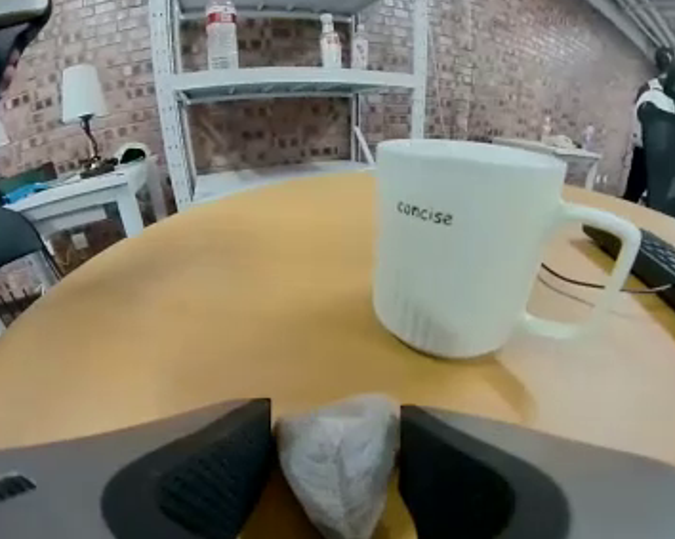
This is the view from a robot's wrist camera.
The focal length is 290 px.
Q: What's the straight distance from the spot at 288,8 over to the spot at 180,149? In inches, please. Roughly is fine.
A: 37
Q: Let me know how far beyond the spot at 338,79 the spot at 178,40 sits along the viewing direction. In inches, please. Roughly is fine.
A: 6
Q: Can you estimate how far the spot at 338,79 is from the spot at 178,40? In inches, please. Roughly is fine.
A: 33
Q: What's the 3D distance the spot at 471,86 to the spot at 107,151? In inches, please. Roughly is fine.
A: 88
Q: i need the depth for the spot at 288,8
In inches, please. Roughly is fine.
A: 42
